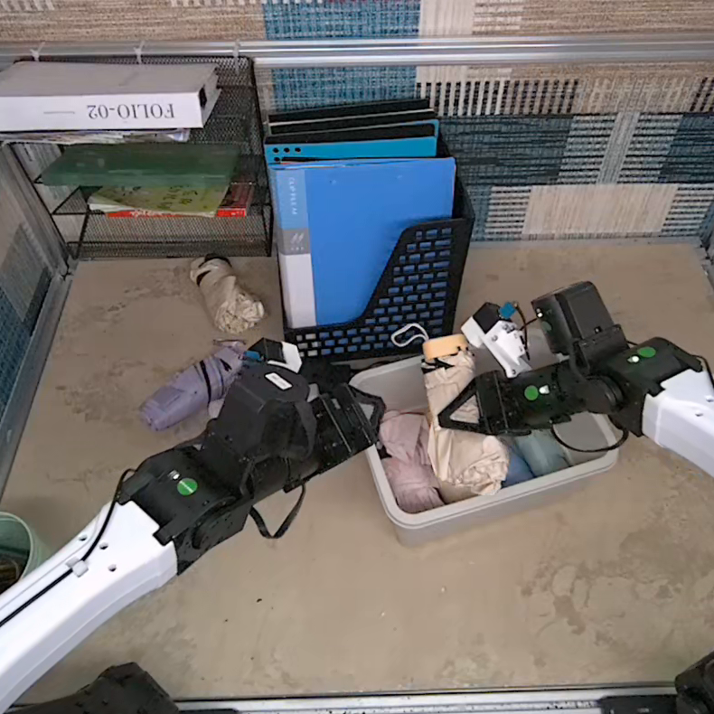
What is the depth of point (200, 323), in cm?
113.4
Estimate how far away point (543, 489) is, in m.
0.80
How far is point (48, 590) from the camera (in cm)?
46.1
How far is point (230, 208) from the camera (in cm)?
101.2
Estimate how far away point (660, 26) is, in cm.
95.9
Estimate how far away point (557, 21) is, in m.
0.95
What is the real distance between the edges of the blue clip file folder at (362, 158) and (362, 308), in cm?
21.7
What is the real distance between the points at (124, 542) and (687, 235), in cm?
113.9
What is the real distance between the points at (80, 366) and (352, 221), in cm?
50.5
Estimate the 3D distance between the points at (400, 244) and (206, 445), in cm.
42.2
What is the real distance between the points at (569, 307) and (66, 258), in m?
0.94
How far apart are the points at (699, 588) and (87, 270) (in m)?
1.08
